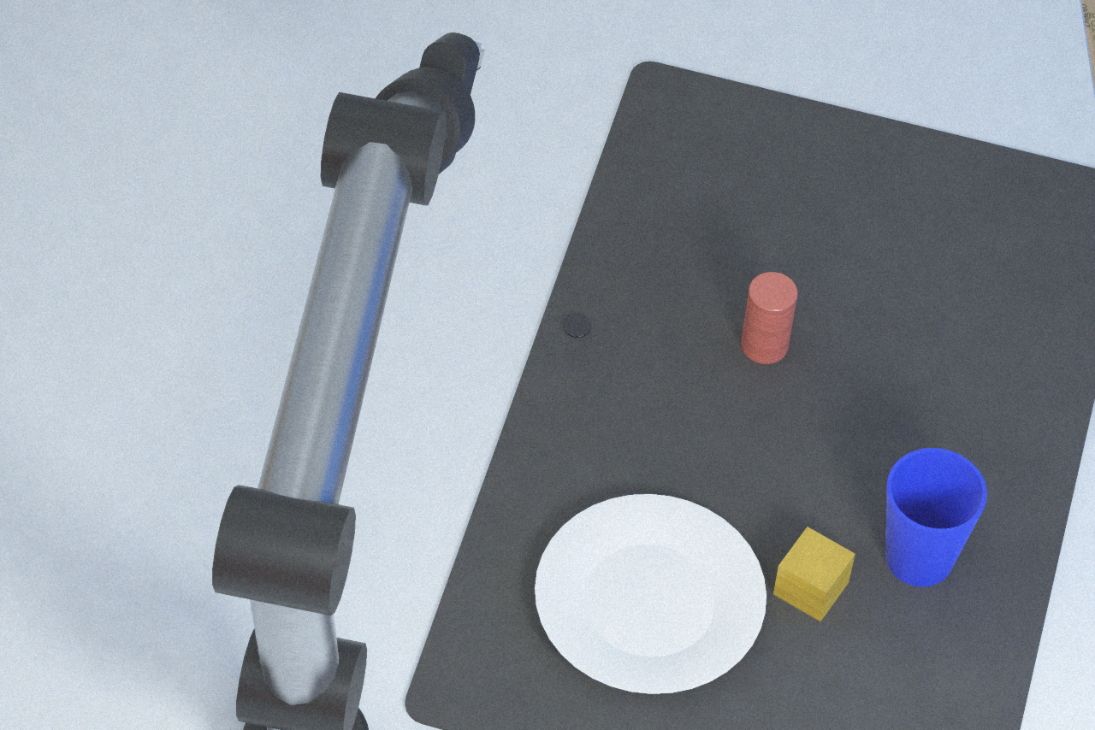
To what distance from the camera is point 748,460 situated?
2372 mm

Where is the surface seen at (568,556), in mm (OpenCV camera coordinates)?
(16, 144, 2302)

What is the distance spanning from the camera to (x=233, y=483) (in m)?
2.346

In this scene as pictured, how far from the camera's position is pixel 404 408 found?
7.847 ft

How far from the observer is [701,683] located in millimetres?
2239

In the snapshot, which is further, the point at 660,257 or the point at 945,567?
the point at 660,257

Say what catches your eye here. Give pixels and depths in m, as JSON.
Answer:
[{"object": "coin", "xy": [577, 325], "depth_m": 2.437}, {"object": "block", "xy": [813, 573], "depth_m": 2.266}]

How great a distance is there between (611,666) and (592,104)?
549 millimetres

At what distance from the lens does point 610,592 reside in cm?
229.4

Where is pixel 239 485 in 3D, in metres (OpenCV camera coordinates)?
(-0.196, 0.077, 1.941)

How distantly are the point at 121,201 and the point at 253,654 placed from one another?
21.51 inches

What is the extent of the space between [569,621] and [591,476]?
137 millimetres

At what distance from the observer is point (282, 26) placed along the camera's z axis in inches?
102.88

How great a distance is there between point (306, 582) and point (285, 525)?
0.038m

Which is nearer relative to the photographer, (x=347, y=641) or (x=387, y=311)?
(x=347, y=641)

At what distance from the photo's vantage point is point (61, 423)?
2372 mm

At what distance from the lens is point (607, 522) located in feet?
7.612

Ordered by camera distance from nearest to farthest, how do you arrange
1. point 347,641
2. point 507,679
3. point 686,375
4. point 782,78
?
point 347,641, point 507,679, point 686,375, point 782,78
